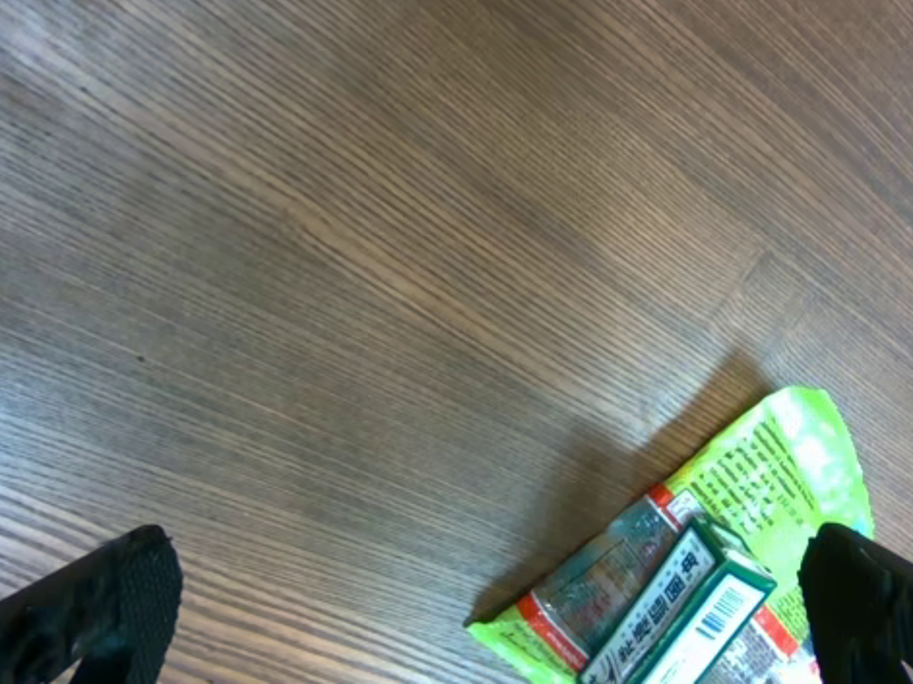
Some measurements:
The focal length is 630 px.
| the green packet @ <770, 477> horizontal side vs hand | Right. |
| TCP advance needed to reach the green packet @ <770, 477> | 15 cm. |
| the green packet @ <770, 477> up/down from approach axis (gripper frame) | 10 cm down. |
